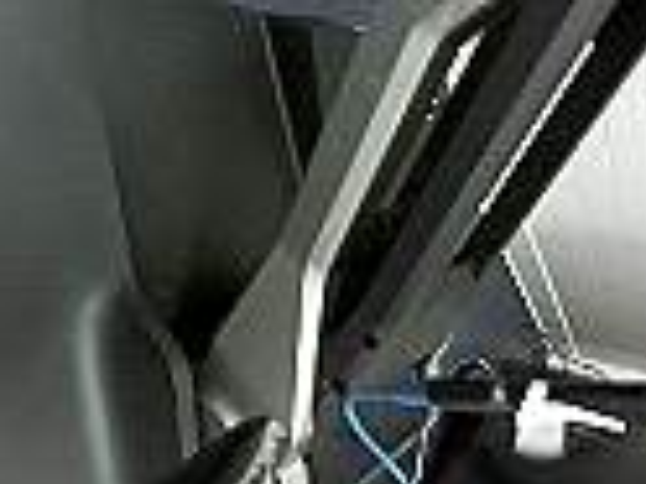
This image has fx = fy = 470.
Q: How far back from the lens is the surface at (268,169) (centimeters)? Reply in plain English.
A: The distance from the camera to the surface at (268,169) is 40.4 centimeters.
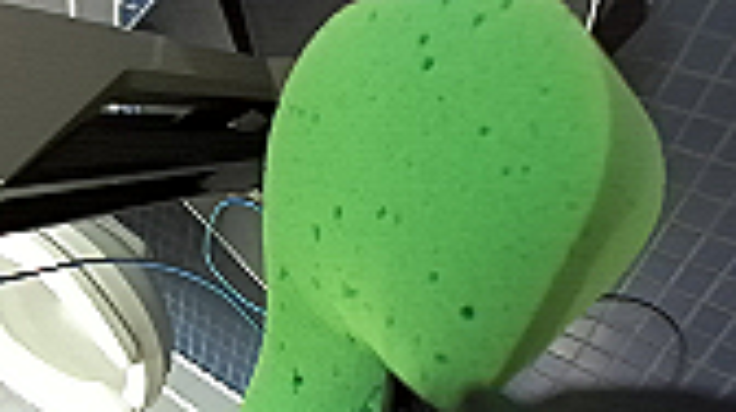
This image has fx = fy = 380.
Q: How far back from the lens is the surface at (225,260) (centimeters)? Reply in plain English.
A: The distance from the camera to the surface at (225,260) is 102.0 centimeters.
